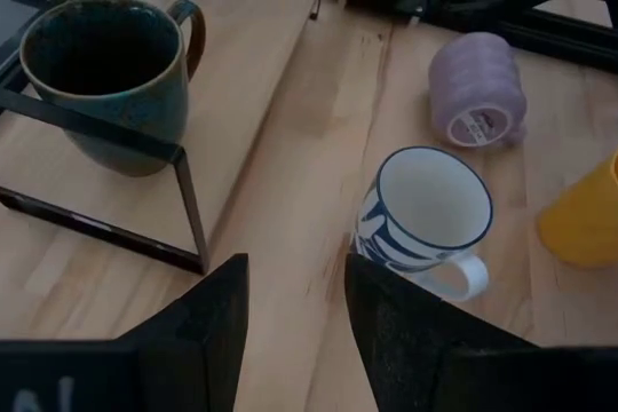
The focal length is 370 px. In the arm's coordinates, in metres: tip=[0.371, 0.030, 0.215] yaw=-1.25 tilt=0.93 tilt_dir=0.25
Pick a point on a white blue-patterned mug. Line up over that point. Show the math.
White blue-patterned mug: pixel (426, 218)
Spot straight below the gripper: (258, 385)
Error right in the picture ~ 0.107 m
Error up in the picture ~ 0.092 m
Picture right, in the arm's axes = (cos(yaw), sin(yaw)) = (cos(-1.25), sin(-1.25)) = (0.315, -0.949)
Picture up, in the arm's axes = (-sin(yaw), cos(yaw)) = (0.949, 0.315)
Move = error right * picture right + error up * picture up = 0.107 * (0.315, -0.949) + 0.092 * (0.949, 0.315) = (0.121, -0.073) m
New position = tip + move = (0.371, 0.030) + (0.121, -0.073) = (0.492, -0.043) m
Distance to move = sqrt(0.121**2 + (-0.073)**2) = 0.141 m
Lined up before moving (within 0.02 m)? 0.141 >= 0.02, so no
